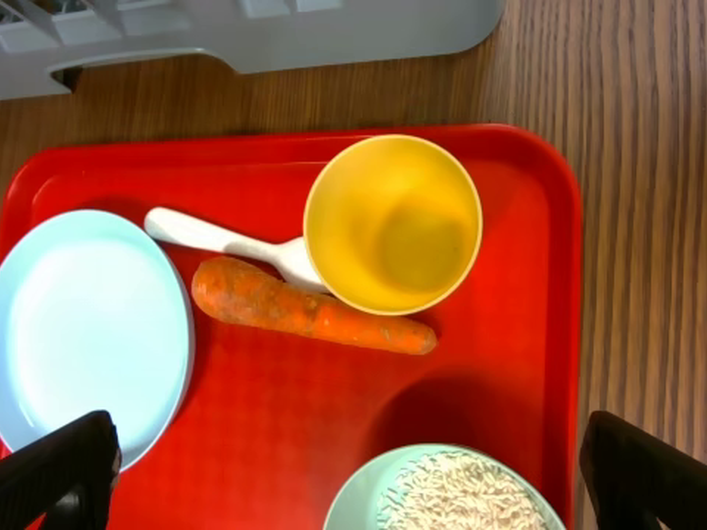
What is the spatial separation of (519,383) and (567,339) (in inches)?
1.43

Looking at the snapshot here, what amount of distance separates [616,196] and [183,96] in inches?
11.42

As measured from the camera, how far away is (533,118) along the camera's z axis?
0.881ft

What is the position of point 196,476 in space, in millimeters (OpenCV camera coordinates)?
(-102, 138, 311)

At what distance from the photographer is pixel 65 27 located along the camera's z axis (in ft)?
0.965

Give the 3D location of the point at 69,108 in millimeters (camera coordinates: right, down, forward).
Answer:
(-225, -124, 377)

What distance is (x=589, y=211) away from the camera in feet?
0.838

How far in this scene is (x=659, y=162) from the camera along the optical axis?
0.248 m

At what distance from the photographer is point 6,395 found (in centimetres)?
34.8

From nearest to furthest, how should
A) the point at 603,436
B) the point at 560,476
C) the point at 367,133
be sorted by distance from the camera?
the point at 603,436, the point at 560,476, the point at 367,133

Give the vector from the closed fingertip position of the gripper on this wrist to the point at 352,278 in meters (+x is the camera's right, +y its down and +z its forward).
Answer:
(0.000, -0.028, 0.130)

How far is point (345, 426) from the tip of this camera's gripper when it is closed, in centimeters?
19.8

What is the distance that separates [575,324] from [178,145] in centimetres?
26.7

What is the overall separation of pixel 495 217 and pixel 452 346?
0.251ft

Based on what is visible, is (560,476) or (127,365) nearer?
(560,476)

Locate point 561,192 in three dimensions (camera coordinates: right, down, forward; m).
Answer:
(0.109, -0.038, 0.250)

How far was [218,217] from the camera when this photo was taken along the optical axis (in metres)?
0.322

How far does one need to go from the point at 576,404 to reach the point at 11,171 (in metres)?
0.447

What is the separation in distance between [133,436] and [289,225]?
0.178 metres

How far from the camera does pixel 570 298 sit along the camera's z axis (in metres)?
0.239

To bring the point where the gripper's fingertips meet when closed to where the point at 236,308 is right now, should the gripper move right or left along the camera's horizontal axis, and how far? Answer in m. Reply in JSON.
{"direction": "left", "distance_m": 0.066}

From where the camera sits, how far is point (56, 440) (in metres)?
0.078

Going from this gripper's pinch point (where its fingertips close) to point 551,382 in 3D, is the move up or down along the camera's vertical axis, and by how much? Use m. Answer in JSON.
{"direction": "down", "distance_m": 0.027}

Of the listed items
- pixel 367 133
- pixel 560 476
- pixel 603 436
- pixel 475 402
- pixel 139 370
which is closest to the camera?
pixel 603 436

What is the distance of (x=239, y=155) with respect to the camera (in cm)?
31.5

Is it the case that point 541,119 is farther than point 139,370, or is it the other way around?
point 139,370
